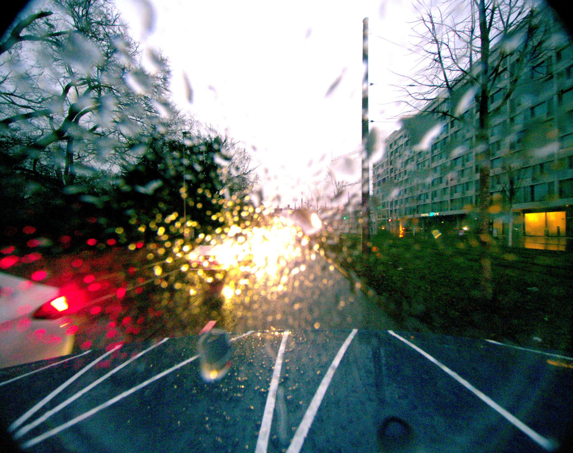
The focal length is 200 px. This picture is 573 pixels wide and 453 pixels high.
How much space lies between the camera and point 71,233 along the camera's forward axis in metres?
8.08

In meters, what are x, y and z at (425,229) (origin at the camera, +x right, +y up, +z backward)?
(37.69, -0.12, -54.92)

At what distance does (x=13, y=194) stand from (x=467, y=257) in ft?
96.8

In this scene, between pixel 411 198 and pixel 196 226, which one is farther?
pixel 411 198

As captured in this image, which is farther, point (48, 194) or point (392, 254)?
point (48, 194)

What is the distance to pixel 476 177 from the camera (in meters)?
37.7

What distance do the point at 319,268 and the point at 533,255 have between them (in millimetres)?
11344

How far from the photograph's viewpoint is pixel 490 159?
3506 cm

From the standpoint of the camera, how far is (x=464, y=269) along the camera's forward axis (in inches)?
278

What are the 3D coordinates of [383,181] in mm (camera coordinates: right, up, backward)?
(37913, 18434, -79283)

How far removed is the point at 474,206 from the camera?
37995 millimetres

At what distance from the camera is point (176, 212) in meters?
16.3

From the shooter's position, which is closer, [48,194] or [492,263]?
[492,263]

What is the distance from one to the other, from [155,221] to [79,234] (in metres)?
5.04

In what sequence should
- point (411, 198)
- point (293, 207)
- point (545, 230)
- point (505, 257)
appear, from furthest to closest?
1. point (293, 207)
2. point (545, 230)
3. point (411, 198)
4. point (505, 257)

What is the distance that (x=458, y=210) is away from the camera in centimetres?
4167

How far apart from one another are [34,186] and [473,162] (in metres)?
60.7

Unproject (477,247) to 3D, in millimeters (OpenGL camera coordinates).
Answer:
(12958, -1289, -13706)

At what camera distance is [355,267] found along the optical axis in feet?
24.5

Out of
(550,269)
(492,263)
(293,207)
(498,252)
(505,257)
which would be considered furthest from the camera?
(293,207)

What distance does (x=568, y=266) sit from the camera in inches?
293

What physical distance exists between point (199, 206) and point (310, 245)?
34.6 feet

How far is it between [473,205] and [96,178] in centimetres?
5503
